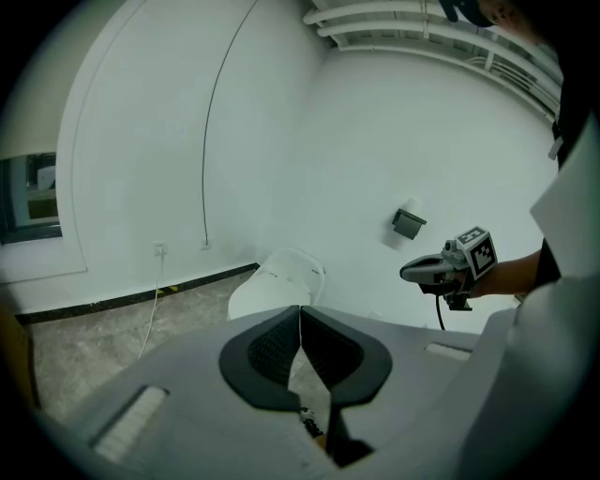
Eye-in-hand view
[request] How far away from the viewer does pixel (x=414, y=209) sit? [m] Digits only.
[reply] 0.731
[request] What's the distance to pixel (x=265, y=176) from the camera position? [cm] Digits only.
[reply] 117.6
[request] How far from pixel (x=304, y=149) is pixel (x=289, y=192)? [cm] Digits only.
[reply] 39.6
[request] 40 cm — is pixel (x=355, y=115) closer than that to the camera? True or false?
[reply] false
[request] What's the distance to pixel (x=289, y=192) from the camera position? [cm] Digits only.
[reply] 122.7
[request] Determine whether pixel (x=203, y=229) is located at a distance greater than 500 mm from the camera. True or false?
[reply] true
